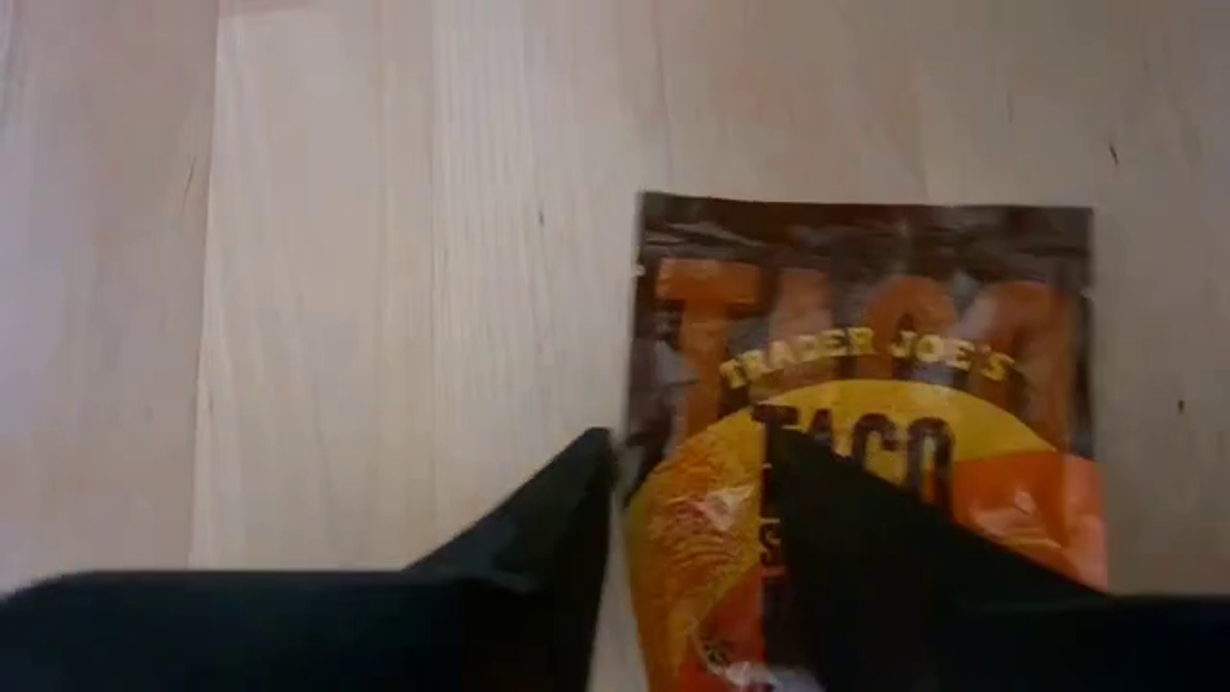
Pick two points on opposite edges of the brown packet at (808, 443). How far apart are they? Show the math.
True span ≈ 6.9 cm
Edges: (629, 443), (1090, 443)
Apparent span = 1090 - 629 = 461 px
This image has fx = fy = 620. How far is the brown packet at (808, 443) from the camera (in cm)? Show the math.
Depth = focal length * true span / apparent span = 620 * 6.9 / 461 = 9.3 cm
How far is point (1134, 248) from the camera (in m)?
0.099
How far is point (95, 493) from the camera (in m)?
0.108
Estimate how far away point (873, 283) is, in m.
0.096
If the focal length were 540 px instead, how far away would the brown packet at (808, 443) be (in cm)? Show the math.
Depth = focal length * true span / apparent span = 540 * 6.9 / 461 = 8.1 cm
